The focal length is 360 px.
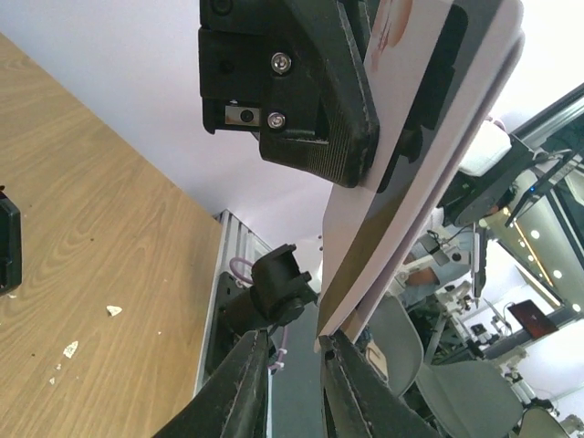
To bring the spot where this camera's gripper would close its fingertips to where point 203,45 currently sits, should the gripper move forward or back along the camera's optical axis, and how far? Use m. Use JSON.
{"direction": "forward", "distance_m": 0.044}

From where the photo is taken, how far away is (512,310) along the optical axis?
10.575 feet

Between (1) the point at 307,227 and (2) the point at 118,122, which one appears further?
(1) the point at 307,227

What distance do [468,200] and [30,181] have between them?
0.51 metres

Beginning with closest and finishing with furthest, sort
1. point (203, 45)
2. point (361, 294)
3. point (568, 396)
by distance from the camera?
point (361, 294) < point (203, 45) < point (568, 396)

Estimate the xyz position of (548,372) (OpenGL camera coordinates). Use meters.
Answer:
(2.103, -1.221, -2.883)

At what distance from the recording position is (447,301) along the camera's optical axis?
3.65 metres

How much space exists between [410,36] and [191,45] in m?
0.62

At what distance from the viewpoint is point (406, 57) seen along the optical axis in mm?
67

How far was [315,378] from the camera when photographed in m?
0.64

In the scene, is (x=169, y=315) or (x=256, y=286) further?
(x=256, y=286)

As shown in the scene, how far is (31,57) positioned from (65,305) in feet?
1.57

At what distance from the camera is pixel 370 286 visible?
81 mm

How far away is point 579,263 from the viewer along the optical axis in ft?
9.53

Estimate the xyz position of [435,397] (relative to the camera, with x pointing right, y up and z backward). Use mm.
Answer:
(541, -652, -1325)

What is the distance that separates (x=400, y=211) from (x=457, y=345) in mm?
3969

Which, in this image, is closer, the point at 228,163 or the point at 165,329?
the point at 165,329

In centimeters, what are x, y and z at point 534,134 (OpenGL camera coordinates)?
(49.2, 17.8, -71.5)

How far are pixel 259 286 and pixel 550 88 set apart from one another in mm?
677

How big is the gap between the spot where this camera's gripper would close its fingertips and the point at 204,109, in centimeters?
11.3

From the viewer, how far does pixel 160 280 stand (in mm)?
476

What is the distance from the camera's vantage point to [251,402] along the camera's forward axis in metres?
0.07

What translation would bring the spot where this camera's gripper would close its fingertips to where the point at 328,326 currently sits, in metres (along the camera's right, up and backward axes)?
(0.010, 0.005, -0.005)

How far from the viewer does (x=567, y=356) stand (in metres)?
2.87

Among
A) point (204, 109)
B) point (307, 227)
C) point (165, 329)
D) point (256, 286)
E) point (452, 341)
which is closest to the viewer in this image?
point (204, 109)

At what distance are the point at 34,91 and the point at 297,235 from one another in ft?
1.79

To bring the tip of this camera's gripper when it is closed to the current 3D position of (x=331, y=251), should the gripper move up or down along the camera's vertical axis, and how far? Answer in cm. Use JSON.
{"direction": "up", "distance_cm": 2.5}
